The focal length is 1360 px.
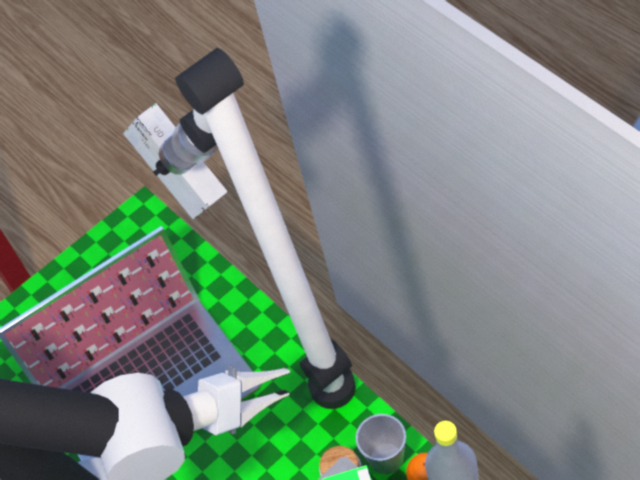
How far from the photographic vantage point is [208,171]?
7.055 feet

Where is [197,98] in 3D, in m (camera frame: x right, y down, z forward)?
(-0.151, -0.175, 1.680)

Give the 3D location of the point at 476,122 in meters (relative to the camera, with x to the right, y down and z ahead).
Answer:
(0.245, -0.184, 2.128)

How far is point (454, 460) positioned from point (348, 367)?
1.062 ft

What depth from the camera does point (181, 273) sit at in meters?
2.358

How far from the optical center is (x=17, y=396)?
5.762 feet

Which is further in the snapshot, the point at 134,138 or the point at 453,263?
the point at 453,263

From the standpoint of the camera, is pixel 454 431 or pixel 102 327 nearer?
pixel 454 431

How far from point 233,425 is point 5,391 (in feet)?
1.139

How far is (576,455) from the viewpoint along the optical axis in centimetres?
280.9

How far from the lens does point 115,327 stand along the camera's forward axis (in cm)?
234.6

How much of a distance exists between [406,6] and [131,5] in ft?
7.277

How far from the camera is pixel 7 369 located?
2.414 m

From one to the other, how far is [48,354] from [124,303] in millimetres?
153

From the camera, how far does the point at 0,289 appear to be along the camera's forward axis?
11.907ft

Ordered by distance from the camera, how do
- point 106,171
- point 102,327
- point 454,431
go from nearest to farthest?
point 454,431 → point 102,327 → point 106,171

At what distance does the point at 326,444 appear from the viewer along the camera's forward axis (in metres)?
2.245
